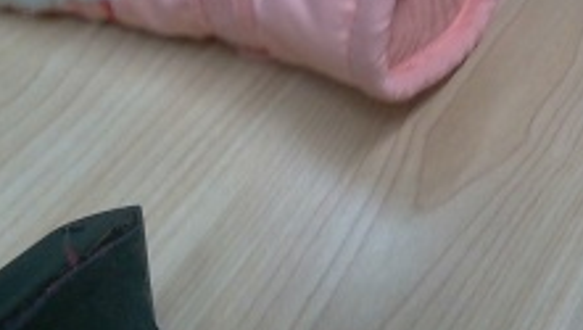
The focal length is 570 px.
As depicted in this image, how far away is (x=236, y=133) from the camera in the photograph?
0.160 metres

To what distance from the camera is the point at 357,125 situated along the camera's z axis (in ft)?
0.501

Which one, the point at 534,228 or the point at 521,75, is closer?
the point at 534,228

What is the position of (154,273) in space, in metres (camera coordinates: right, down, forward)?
(-0.032, 0.026, 0.138)

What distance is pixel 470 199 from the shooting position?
13.1cm

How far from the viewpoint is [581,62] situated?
0.150 metres

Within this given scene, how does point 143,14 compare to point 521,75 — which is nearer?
point 521,75

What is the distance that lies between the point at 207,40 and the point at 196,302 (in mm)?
89

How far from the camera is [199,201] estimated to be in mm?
148

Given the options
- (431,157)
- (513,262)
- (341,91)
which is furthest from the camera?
(341,91)

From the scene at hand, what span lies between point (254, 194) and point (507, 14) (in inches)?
3.61

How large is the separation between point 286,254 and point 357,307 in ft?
0.072

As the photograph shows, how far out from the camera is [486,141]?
5.54 inches

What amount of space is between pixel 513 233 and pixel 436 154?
0.029 meters

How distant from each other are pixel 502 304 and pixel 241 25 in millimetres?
99

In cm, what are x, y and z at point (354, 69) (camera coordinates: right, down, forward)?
(1.6, -2.3, 13.9)

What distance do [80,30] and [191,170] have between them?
78mm

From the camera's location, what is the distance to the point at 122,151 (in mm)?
165

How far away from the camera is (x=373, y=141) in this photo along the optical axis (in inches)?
5.84

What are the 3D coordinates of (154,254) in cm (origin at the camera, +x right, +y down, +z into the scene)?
(-3.2, 2.2, 14.1)

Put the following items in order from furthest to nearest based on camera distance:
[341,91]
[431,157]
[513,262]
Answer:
[341,91], [431,157], [513,262]

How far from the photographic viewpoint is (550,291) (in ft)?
0.373
